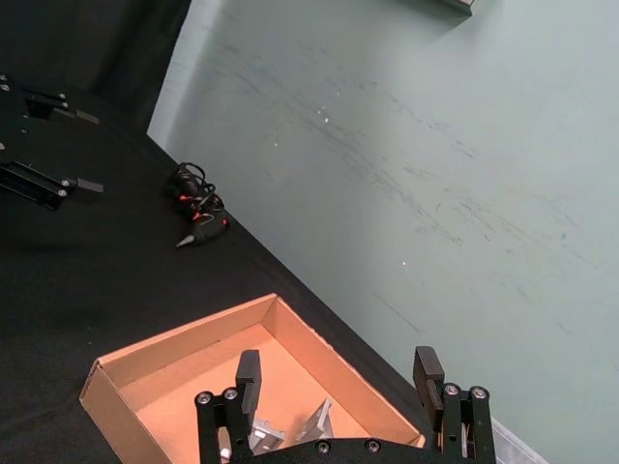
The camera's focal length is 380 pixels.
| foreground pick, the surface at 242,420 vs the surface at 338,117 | the surface at 242,420 |
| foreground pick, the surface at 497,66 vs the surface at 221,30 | the surface at 497,66 |
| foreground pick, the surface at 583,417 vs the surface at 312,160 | the surface at 583,417 |
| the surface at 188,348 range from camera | 0.32 m |
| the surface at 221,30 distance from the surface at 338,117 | 0.42 m |
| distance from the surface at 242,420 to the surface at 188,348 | 0.21 m |
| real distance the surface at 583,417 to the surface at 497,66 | 0.59 m |
